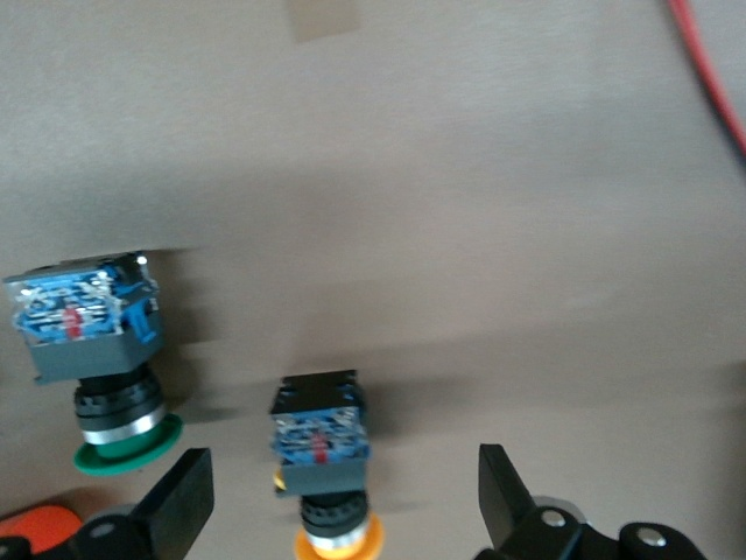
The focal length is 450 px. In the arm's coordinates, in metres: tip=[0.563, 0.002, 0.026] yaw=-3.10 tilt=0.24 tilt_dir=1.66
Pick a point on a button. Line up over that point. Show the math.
Button: at (321, 449)
Going straight down, the gripper lands at: (349, 442)
Gap right in the picture: about -0.011 m
Gap up in the picture: about -0.003 m
Picture right, in the arm's axes = (cos(yaw), sin(yaw)) = (cos(-3.10), sin(-3.10)) = (-0.999, -0.042)
Picture up, in the arm's axes = (-sin(yaw), cos(yaw)) = (0.042, -0.999)
Move = gap right * picture right + gap up * picture up = -0.011 * (-0.999, -0.042) + (-0.003) * (0.042, -0.999) = (0.011, 0.003) m
Target = tip + move = (0.563, 0.002) + (0.011, 0.003) = (0.574, 0.005) m
Length of the move = sqrt(0.011^2 + 0.003^2) = 0.011 m
Already lined up (within 0.02 m)? 0.011 < 0.02, so yes
